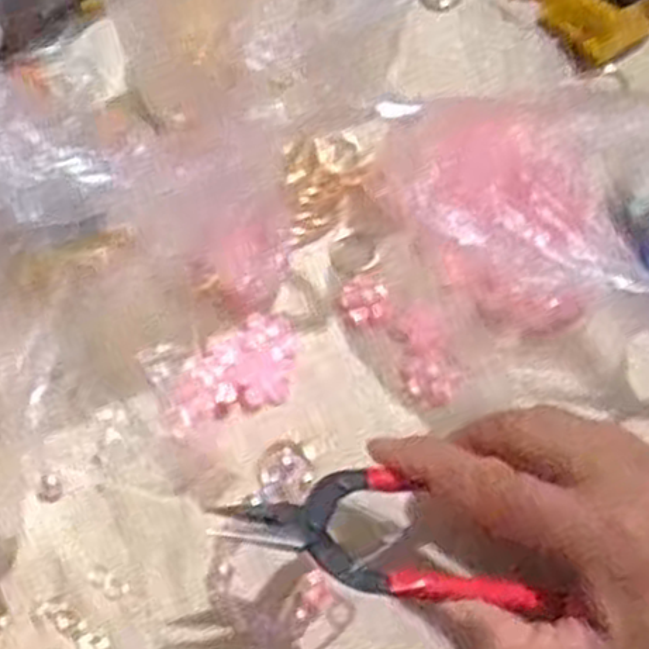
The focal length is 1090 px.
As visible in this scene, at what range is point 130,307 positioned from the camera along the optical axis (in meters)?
0.44

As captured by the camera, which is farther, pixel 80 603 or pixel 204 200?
pixel 204 200

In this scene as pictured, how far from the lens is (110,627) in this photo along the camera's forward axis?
39.8cm

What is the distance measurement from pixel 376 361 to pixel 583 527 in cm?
13.4

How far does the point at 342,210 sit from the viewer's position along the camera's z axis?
49.3 cm

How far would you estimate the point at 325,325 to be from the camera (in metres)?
0.47

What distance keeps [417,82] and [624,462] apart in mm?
246

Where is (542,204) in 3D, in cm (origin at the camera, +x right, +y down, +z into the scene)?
(7.9, -4.3, 40.2)

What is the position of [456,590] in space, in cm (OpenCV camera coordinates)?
(4.5, 9.1, 37.0)

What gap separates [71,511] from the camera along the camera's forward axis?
0.42m

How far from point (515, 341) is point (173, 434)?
14.9 centimetres

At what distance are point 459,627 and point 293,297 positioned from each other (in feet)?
0.55

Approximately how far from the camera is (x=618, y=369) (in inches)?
18.13

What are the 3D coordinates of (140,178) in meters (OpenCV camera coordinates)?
(-0.072, -0.057, 0.430)

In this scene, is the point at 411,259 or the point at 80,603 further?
the point at 411,259

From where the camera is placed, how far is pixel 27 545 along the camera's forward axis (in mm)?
410

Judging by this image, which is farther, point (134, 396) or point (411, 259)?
point (411, 259)

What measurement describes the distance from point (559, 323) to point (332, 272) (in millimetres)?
99

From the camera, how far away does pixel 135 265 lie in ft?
1.44

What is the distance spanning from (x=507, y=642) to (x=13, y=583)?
0.603 ft

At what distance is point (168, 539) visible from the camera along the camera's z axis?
413 millimetres
